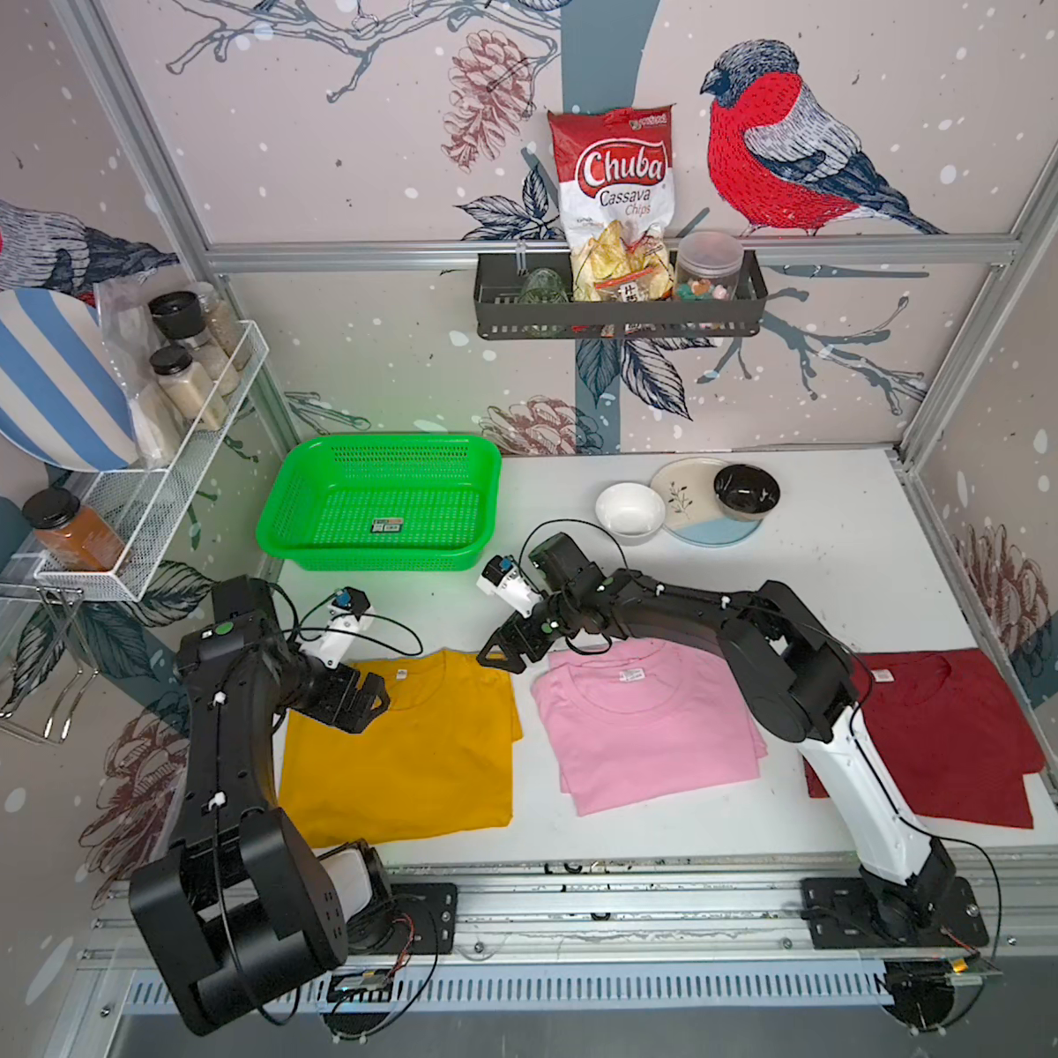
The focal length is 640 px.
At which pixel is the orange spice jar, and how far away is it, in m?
(76, 538), 0.624 m
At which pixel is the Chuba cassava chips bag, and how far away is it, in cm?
(615, 166), 80.2 cm
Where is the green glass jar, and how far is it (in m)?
(540, 285), 0.916 m
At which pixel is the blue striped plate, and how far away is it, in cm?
(40, 364), 68.0 cm
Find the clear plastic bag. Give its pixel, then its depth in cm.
(124, 301), 71.8 cm
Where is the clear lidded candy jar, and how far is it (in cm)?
(709, 261), 83.2 cm
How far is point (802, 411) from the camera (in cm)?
124.6
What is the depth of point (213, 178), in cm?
88.8
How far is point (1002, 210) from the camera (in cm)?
93.0
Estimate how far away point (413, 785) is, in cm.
84.1
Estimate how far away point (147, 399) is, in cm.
72.7
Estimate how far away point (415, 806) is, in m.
0.828
